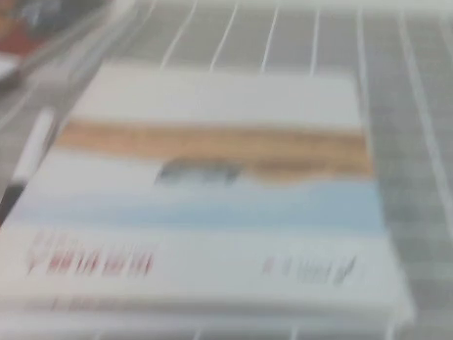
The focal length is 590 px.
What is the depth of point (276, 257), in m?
0.312
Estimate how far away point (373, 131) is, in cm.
47.0
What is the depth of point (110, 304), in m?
0.291
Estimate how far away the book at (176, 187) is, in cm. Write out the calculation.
Physical size ≈ 21.2 cm
Opposite edges: (30, 181), (378, 197)
Size in pixels = √((378 − 30)² + (197 − 181)²) = 348 px
Distance = focal length × physical size / size in pixels = 590 × 21.2 / 348 = 35.9 cm
